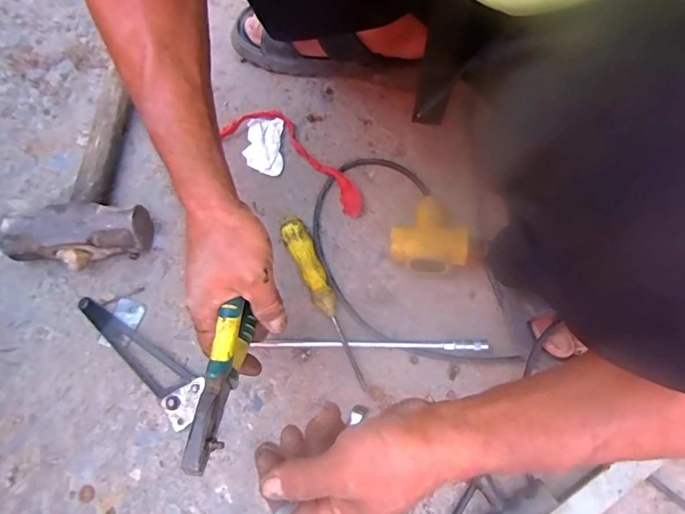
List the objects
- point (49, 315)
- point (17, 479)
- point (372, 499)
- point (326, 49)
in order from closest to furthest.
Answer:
point (372, 499) < point (17, 479) < point (49, 315) < point (326, 49)

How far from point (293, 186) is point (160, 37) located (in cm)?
24.6

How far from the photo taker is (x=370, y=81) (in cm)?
58.4

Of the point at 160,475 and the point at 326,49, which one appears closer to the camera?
the point at 160,475

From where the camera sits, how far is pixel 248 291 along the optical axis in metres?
0.337

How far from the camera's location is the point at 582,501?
0.414 meters

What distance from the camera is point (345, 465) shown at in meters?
0.267

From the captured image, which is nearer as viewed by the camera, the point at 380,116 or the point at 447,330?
the point at 447,330

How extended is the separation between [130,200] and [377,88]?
13.61 inches

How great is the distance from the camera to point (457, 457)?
27.0cm

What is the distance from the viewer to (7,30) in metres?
0.620

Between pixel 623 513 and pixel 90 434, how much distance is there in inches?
21.30

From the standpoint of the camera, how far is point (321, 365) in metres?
0.474

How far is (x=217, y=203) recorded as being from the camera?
1.086 feet

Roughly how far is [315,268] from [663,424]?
0.323m

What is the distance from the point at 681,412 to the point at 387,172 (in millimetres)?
380

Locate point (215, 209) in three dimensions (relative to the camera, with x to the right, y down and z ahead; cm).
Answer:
(-9.6, -3.6, 33.1)

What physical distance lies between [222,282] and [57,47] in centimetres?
52.5

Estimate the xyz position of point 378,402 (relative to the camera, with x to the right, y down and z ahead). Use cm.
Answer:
(3.8, 15.5, 46.3)

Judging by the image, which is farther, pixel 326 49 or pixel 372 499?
pixel 326 49

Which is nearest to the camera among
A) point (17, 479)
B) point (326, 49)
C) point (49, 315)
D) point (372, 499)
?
point (372, 499)

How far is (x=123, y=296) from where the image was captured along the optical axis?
1.611 feet

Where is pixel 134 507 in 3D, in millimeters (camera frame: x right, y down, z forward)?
(-202, 244, 425)
